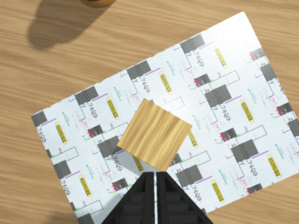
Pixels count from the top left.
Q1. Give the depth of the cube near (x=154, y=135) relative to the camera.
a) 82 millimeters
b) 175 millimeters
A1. b

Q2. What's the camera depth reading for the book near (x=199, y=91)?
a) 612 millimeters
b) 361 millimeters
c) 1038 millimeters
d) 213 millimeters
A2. d

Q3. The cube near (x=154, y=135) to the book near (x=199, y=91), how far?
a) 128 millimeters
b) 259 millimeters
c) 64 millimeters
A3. c

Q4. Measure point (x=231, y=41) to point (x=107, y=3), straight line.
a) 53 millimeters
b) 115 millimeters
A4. b

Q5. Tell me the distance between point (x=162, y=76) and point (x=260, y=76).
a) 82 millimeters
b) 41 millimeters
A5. a

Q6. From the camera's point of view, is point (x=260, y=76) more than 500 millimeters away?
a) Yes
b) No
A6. b

